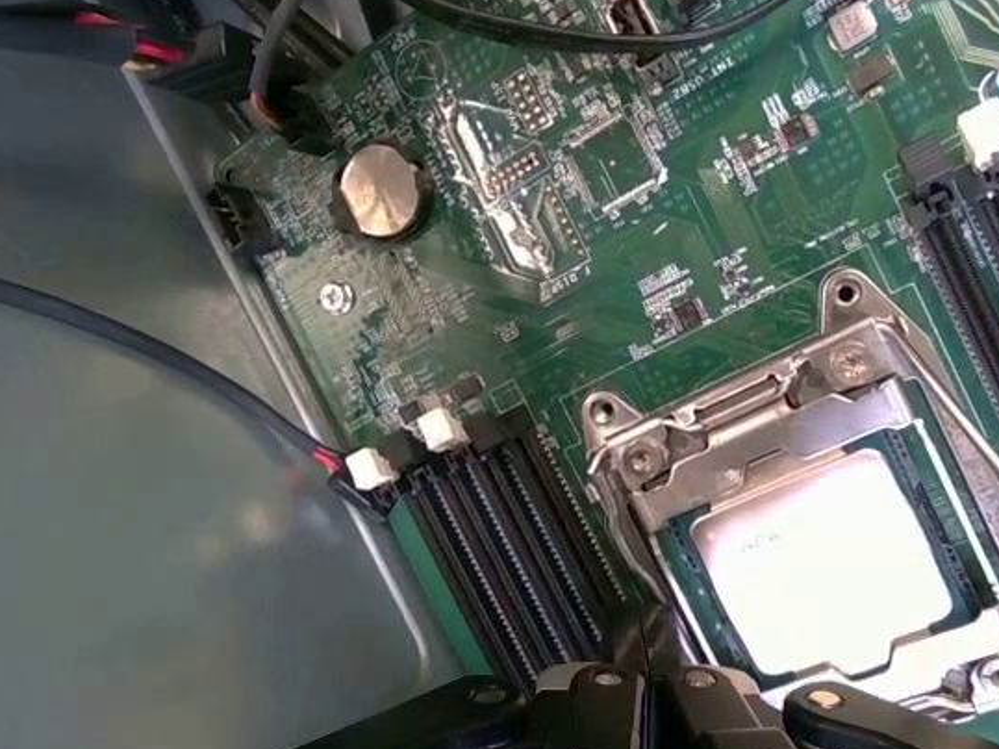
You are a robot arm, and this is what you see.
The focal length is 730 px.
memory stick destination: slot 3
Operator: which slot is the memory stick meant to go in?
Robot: Slot 3
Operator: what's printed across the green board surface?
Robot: It has white printed outlines and lettering, with fine traces running across it.
Operator: Not the length, the width: how wide is the small flat silver-grey square cpu at pixel (827,564)?
Robot: 4.3 centimeters
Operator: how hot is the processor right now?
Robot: Can't tell from a photo.
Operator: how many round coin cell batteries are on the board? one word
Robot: One
